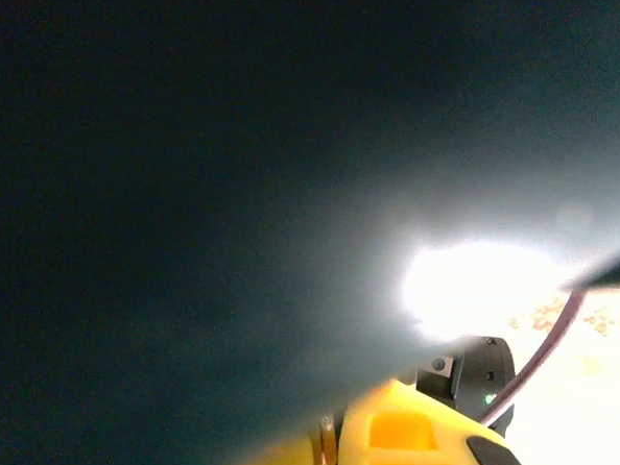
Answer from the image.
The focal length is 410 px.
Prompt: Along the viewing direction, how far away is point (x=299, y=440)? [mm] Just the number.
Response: 62

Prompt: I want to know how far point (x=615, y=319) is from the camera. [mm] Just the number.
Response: 625

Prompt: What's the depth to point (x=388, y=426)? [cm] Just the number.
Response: 7.1

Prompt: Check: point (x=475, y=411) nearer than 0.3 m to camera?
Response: Yes

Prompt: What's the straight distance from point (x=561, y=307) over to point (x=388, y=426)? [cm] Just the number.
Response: 69.5

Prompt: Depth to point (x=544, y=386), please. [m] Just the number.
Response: 0.622

